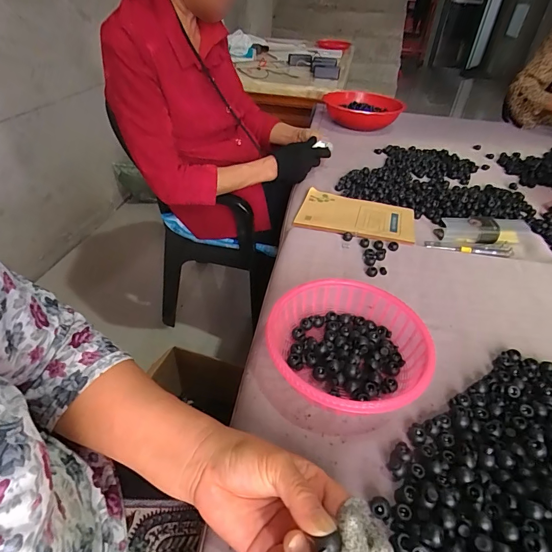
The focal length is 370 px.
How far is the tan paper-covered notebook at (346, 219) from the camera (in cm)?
67.7
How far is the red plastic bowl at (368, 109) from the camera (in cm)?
112.9
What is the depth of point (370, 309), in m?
0.371
